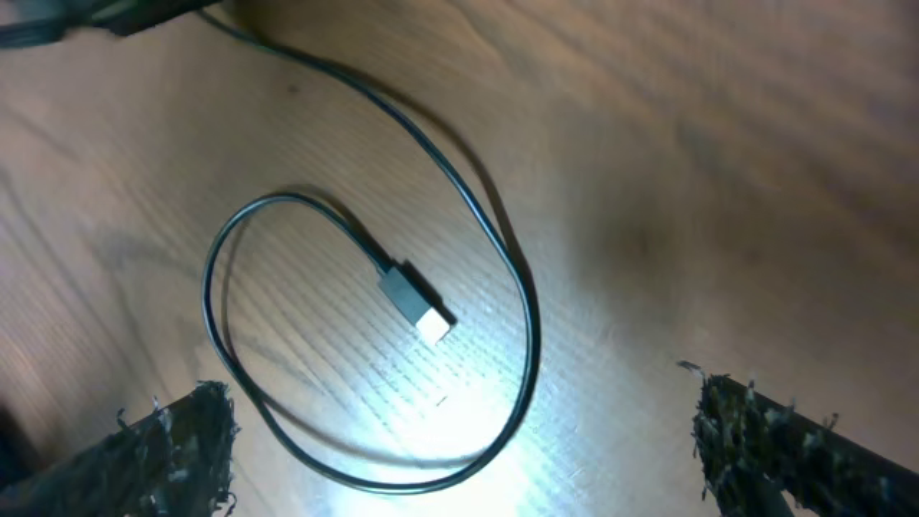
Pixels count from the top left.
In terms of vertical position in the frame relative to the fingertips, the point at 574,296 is further up.
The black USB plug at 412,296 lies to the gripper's left.
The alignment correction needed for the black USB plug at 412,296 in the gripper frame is 20 millimetres left and 35 millimetres down.
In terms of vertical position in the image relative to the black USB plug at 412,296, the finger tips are further down.
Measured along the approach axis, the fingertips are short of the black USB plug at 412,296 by 117 millimetres.
